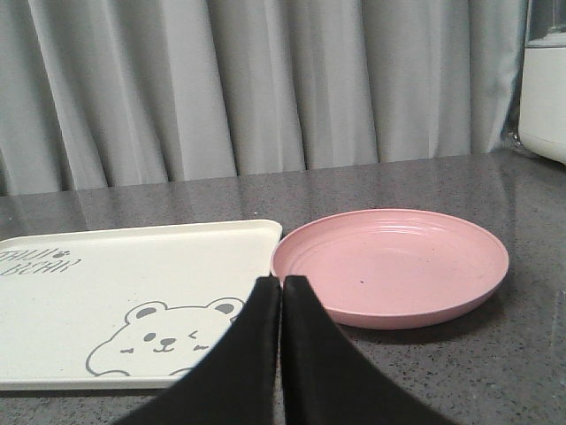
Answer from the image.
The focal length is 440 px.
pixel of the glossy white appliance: column 547, row 84
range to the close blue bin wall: Not found
